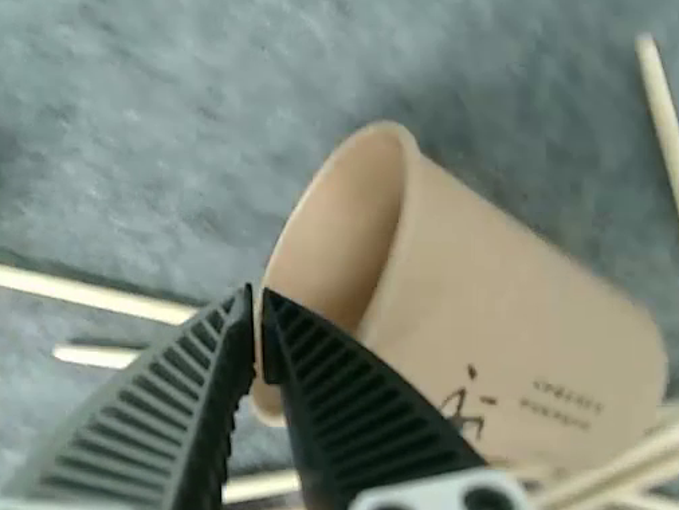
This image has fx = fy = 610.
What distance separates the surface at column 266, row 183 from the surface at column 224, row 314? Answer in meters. 0.061
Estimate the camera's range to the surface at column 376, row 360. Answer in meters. 0.105
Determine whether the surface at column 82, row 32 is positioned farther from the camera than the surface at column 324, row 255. No
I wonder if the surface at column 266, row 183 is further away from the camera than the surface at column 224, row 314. Yes
